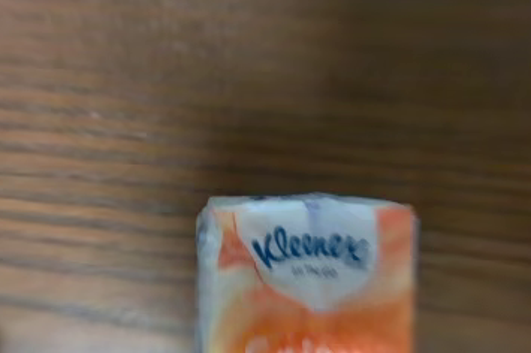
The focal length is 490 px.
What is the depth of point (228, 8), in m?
0.143
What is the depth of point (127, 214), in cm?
14.2
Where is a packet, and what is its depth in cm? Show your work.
Pixel: (307, 264)
Opposite edges: (198, 340), (411, 347)
Span in pixels = √((411 - 198)² + (347 - 340)²) = 213 px
Real span ≈ 5.2 cm
Depth = focal length · real span / span in pixels = 490 · 5.2 / 213 = 12.0 cm
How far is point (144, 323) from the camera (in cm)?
14.2
